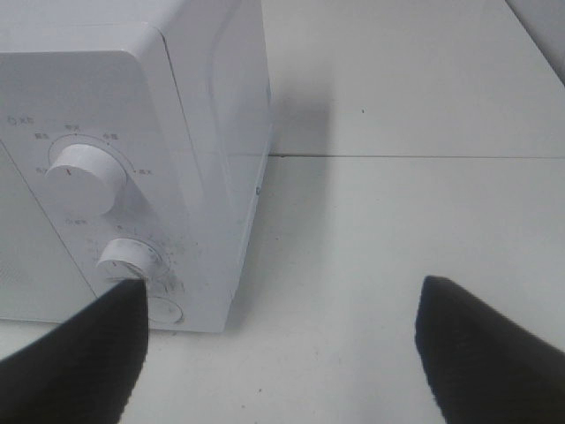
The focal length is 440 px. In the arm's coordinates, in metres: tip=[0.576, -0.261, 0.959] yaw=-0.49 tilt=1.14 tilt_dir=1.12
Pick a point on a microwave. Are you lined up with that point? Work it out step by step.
Microwave: at (199, 177)
Going straight down, the gripper lands: below the image
Error right in the image ≈ -0.057 m
Error up in the image ≈ 0.142 m
Image right, in the arm's axes = (cos(yaw), sin(yaw)) = (cos(-0.49), sin(-0.49)) = (0.882, -0.471)
Image up, in the arm's axes = (-sin(yaw), cos(yaw)) = (0.471, 0.882)
Move = error right * image right + error up * image up = -0.057 * (0.882, -0.471) + 0.142 * (0.471, 0.882) = (0.017, 0.152) m
Target = tip + move = (0.576, -0.261) + (0.017, 0.152) = (0.593, -0.109) m
Distance to move = sqrt(0.017^2 + 0.152^2) = 0.153 m
Lined up (within 0.02 m)? 0.153 >= 0.02, so no
